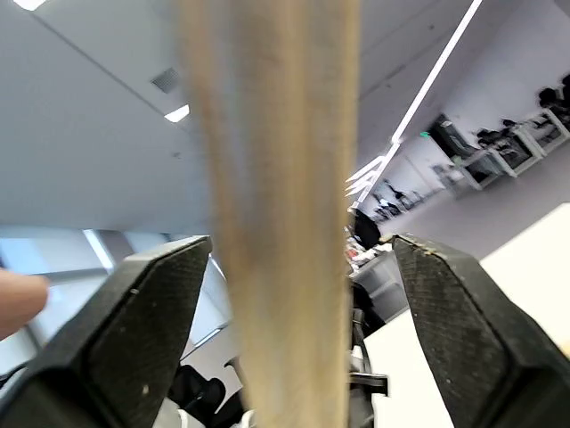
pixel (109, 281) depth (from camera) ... 6.2 centimetres
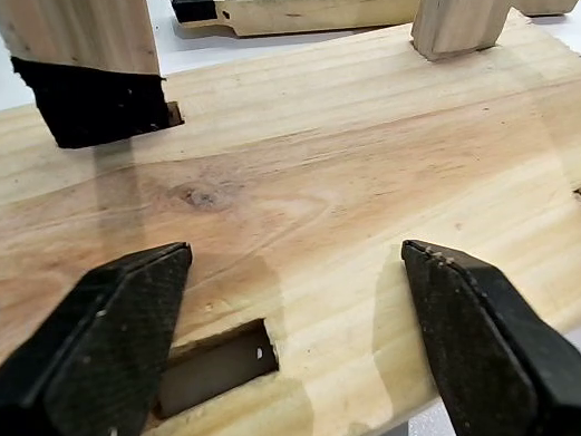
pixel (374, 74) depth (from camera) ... 16.2 centimetres
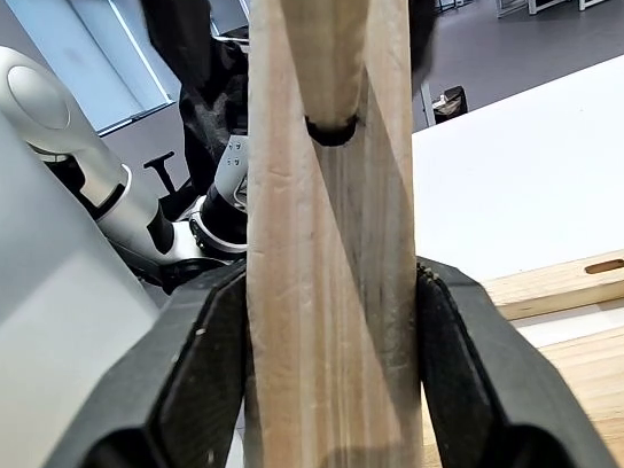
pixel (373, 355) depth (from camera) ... 8.0 centimetres
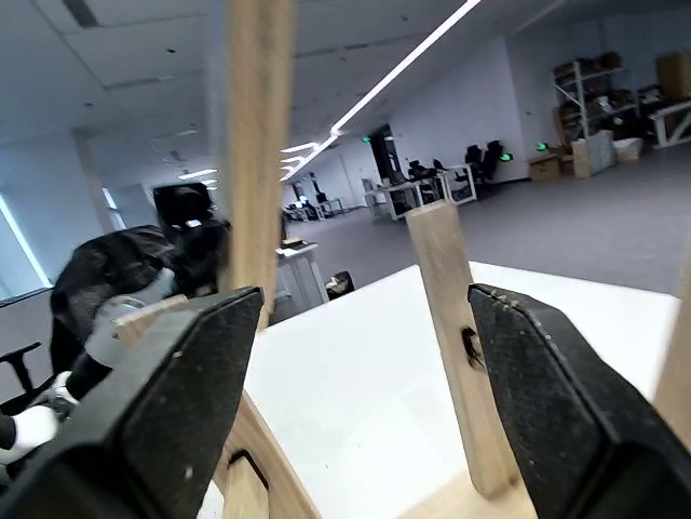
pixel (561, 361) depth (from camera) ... 5.9 centimetres
